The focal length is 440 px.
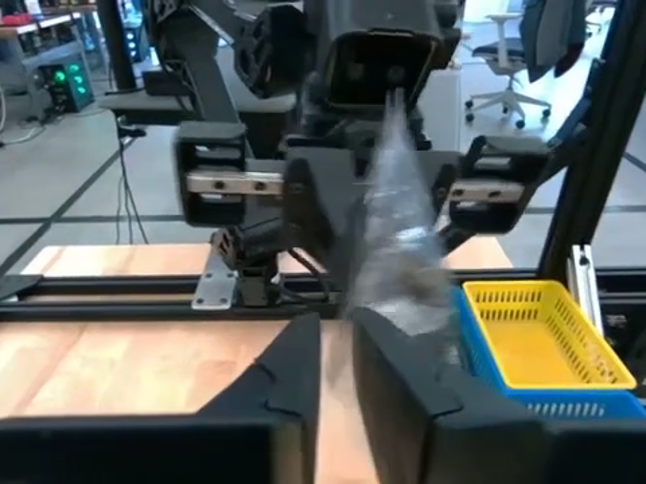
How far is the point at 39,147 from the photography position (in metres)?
3.500

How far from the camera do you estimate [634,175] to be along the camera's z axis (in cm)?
275.1

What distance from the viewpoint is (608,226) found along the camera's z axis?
227.3 cm

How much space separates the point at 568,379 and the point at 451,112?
28.51 inches

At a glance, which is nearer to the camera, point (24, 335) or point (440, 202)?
point (440, 202)

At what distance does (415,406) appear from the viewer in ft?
0.209

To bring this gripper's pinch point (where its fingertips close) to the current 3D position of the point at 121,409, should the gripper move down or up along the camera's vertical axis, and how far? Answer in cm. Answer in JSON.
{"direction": "down", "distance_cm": 15.6}

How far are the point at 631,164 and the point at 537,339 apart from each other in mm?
2944

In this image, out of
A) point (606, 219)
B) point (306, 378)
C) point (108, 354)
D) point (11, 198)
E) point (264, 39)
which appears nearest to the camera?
point (306, 378)

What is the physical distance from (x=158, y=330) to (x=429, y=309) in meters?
0.490

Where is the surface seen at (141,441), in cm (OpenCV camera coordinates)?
(-1.5, 1.7, 3.5)

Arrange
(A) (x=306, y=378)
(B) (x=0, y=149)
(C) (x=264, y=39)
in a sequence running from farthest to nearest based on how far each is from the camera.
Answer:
(B) (x=0, y=149) > (C) (x=264, y=39) > (A) (x=306, y=378)

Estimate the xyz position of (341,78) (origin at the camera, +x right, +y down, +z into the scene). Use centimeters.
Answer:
(0.8, -7.6, 20.4)

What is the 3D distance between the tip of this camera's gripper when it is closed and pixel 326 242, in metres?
0.091

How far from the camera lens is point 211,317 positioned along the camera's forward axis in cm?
54.7

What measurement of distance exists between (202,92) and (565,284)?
1.547ft

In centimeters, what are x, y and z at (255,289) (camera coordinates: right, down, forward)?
(-8.5, 6.0, 53.9)

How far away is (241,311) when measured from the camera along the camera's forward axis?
54.5 cm

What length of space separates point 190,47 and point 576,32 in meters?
3.136

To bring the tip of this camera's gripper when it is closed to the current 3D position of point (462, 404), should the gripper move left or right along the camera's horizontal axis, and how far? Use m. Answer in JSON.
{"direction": "right", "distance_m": 0.017}

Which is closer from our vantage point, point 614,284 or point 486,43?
point 614,284

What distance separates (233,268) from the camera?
0.535 m

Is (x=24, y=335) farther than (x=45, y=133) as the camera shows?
No

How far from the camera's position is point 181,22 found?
0.472m

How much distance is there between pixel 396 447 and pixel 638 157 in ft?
11.565

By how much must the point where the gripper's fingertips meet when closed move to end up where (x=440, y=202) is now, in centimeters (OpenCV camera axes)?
(5.3, -3.9, 9.9)

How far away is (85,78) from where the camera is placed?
13.829ft
